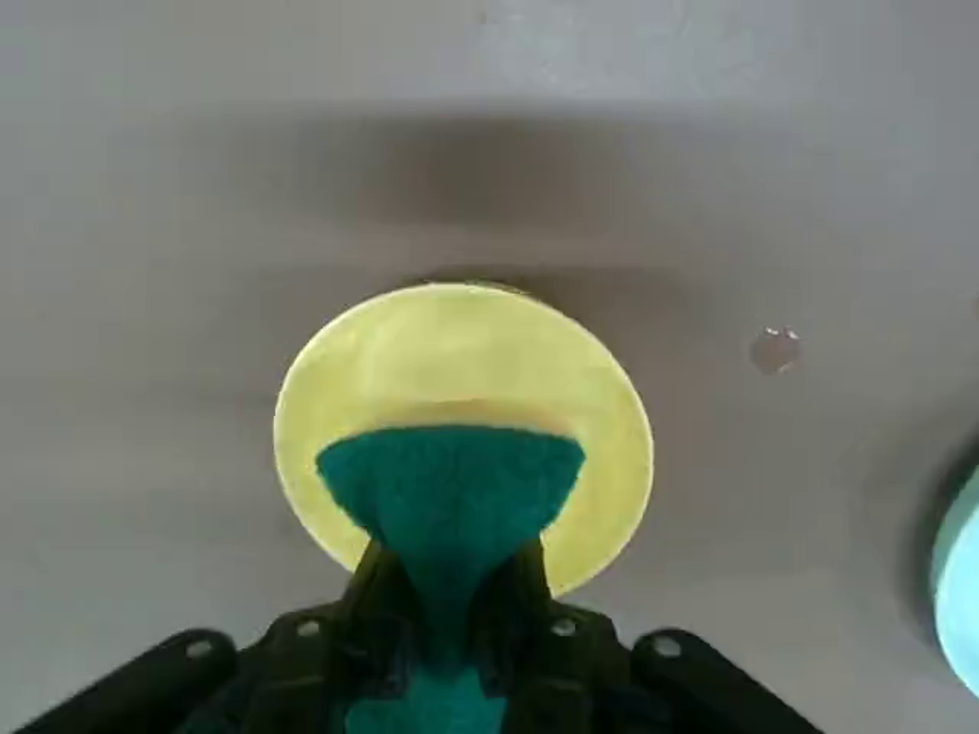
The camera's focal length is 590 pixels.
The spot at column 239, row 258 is 0.0 inches above the table.
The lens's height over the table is 8.0 inches.
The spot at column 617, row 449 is 1.4 inches above the table.
